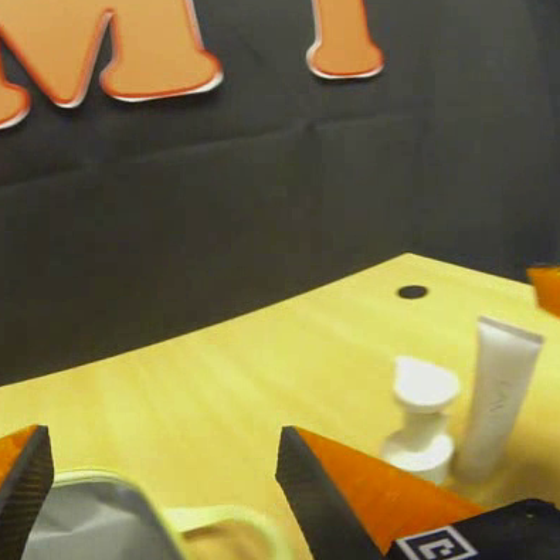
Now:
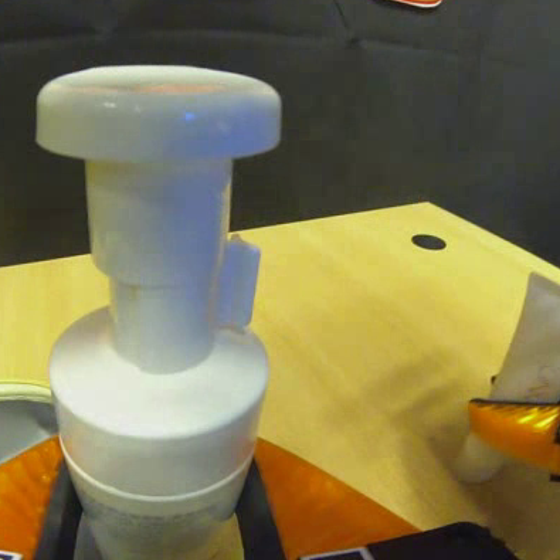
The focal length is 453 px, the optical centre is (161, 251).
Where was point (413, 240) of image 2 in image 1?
[397, 293]
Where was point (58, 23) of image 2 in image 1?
[53, 160]
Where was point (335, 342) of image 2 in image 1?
[342, 399]
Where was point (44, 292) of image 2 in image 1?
[78, 394]
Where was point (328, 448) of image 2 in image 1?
hidden
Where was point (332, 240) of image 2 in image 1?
[325, 308]
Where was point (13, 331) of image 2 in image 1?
[62, 431]
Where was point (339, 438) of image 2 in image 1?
hidden
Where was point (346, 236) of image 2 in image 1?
[337, 301]
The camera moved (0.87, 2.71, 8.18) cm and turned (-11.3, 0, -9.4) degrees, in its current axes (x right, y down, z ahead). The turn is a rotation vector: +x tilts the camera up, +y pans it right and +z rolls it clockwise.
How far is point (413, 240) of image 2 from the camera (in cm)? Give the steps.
In image 1: (397, 293)
Lens distortion: too large to triangulate
Estimated depth ≈ 62.5 cm
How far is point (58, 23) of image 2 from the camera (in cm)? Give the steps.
In image 1: (53, 160)
Lens distortion: too large to triangulate
Estimated depth ≈ 43.0 cm
